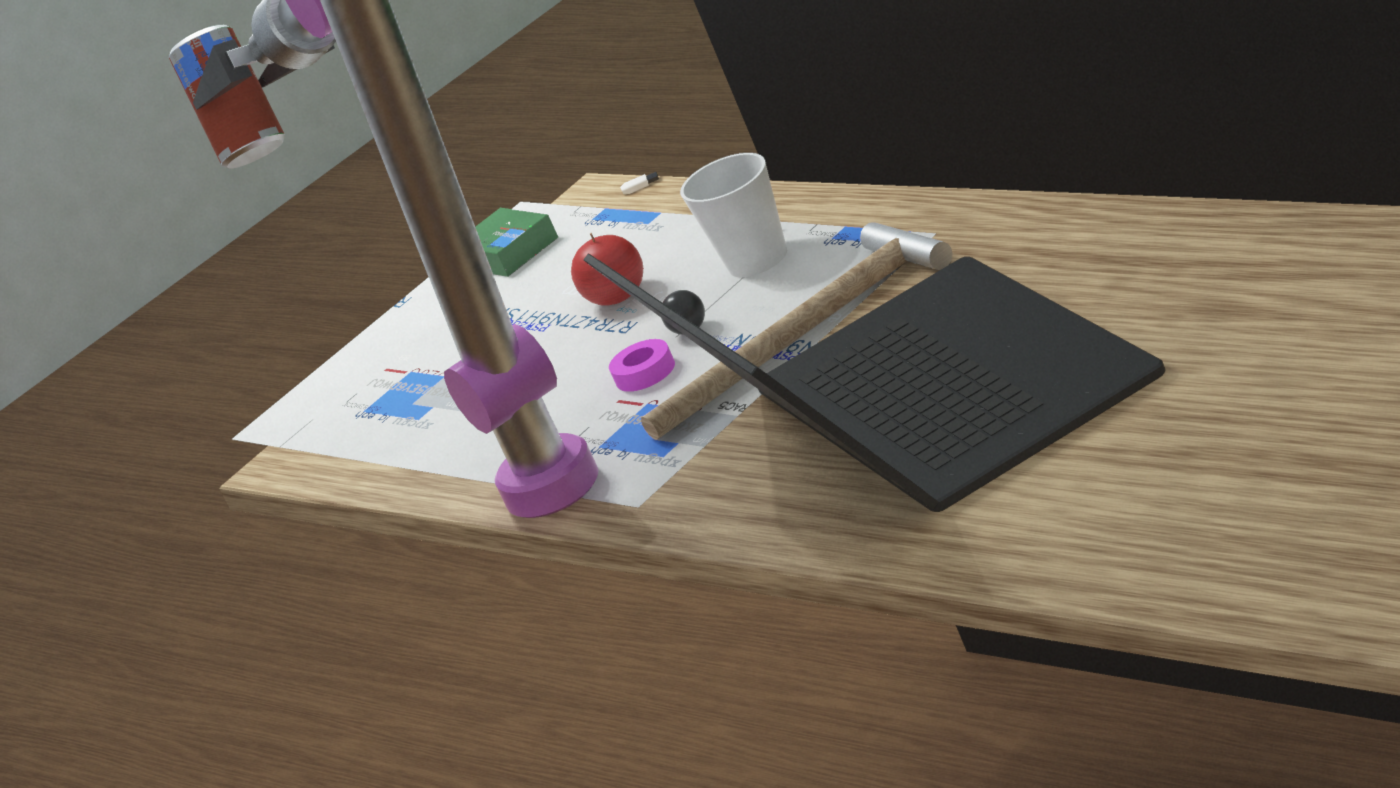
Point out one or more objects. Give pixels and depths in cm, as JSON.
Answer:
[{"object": "laptop", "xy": [944, 378], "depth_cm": 299.0}, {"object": "plug", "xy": [639, 183], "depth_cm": 360.5}]

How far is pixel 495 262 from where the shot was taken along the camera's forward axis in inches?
139.68

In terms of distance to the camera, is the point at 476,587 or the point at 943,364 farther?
the point at 476,587

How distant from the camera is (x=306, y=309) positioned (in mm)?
5882

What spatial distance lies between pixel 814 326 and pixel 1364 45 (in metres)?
0.583

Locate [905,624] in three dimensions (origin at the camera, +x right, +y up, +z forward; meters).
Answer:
(0.259, -0.291, 4.329)

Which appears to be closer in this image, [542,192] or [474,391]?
[474,391]

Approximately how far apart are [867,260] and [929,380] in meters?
0.246

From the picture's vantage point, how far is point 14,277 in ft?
19.671

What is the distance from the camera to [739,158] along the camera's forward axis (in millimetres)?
3348

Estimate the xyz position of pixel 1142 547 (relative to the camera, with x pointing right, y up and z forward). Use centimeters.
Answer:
(34.4, -11.9, 267.0)

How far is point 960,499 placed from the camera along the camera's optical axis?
2831 millimetres

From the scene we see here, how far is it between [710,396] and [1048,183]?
2.116ft

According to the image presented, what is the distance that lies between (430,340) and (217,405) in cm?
225.9

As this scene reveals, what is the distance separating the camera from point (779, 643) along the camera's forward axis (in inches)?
173.36

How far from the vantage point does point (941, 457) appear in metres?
2.876

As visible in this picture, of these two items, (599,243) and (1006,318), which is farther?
(599,243)

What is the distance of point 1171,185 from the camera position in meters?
3.504
